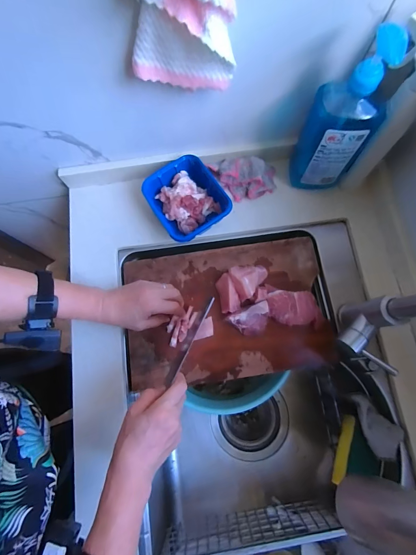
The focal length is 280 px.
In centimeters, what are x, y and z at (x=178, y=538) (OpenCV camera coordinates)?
(-5.6, 49.5, 53.1)

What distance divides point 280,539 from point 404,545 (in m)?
0.37

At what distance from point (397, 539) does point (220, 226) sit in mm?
461

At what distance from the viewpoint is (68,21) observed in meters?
0.32

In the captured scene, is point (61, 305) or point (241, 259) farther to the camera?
point (241, 259)

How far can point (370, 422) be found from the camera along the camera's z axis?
0.47 m

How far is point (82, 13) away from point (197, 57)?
13.2 centimetres

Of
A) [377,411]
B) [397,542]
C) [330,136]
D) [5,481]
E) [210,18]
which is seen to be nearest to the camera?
[397,542]

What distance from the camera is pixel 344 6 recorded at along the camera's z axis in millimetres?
337

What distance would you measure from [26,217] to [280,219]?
1.957ft

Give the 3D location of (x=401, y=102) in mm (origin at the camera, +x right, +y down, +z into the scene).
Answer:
(267, -242, 389)

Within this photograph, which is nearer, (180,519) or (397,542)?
(397,542)

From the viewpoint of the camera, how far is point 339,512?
0.810 feet

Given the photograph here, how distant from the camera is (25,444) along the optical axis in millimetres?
289

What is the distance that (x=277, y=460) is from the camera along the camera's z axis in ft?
2.09

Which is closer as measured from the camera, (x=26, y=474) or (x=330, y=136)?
(x=26, y=474)

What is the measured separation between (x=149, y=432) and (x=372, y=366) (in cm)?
38.6

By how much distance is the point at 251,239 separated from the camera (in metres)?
0.56

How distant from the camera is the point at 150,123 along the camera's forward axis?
46.6 centimetres

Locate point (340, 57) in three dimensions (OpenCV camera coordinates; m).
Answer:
(0.187, -0.310, 0.397)

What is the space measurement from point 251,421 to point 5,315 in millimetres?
614

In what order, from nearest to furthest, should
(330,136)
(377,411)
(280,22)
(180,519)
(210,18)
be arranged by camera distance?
(210,18), (280,22), (330,136), (377,411), (180,519)

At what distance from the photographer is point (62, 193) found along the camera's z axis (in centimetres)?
61.3
